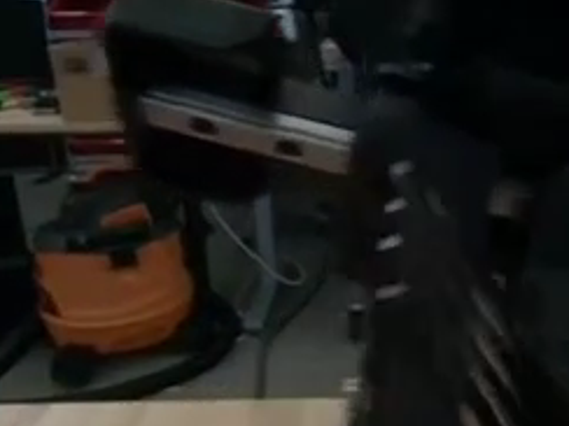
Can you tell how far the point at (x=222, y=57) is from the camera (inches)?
6.6

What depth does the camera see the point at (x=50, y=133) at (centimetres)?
259.6

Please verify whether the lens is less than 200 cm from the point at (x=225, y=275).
no

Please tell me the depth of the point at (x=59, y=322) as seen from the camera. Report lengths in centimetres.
252.3

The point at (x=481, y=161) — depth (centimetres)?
14.4

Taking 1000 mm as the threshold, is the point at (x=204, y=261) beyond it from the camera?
yes

